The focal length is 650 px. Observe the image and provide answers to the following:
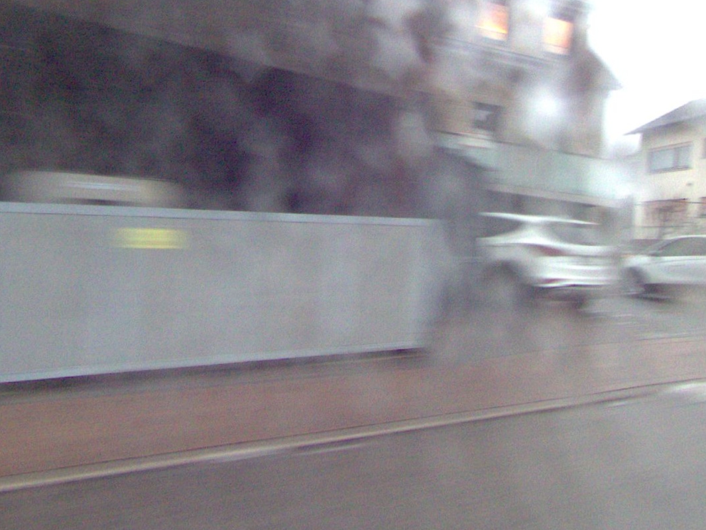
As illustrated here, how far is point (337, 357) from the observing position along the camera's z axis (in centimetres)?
787

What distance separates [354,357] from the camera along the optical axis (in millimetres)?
7968

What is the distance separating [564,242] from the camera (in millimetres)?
11085

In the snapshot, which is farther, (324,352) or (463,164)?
(463,164)

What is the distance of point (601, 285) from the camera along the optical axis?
1146 centimetres

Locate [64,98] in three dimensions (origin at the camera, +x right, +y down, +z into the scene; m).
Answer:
(-4.88, -2.70, 10.96)

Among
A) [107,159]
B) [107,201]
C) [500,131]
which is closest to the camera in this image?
[107,201]

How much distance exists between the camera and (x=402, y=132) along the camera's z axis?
8.83m

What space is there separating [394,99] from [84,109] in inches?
225

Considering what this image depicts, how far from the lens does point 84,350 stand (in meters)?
6.36

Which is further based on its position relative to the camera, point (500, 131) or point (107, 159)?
point (500, 131)

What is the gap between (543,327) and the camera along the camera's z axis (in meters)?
9.75

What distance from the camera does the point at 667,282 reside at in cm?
1521

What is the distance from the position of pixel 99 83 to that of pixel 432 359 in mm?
6149

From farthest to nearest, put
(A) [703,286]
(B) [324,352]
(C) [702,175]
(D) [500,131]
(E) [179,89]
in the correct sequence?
1. (C) [702,175]
2. (D) [500,131]
3. (A) [703,286]
4. (E) [179,89]
5. (B) [324,352]

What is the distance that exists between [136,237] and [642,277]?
43.3 feet

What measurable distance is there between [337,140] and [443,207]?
8.35ft

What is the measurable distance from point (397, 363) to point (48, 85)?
7.34 m

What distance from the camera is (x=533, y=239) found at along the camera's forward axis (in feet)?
36.7

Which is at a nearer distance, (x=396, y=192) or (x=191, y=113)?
(x=396, y=192)

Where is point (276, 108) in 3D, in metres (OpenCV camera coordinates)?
(-1.31, -2.58, 11.11)

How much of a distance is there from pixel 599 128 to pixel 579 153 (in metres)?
1.07

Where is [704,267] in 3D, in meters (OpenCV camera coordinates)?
(7.77, 0.06, 14.45)
